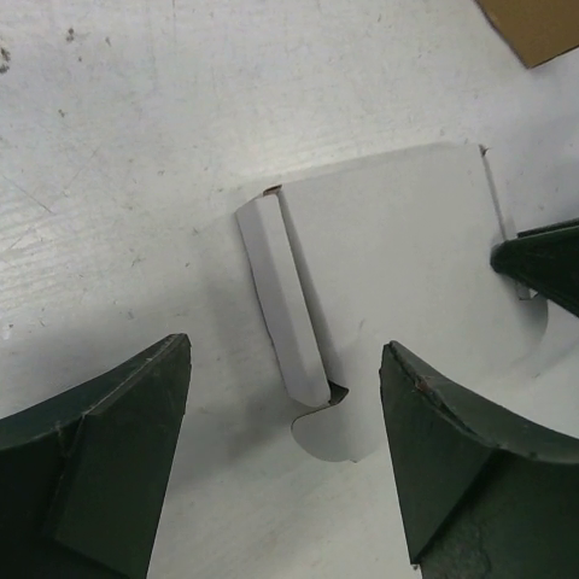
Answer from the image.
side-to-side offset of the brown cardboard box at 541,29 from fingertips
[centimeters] 13.6 cm to the right
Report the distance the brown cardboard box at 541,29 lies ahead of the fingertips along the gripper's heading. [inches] 7.8 in
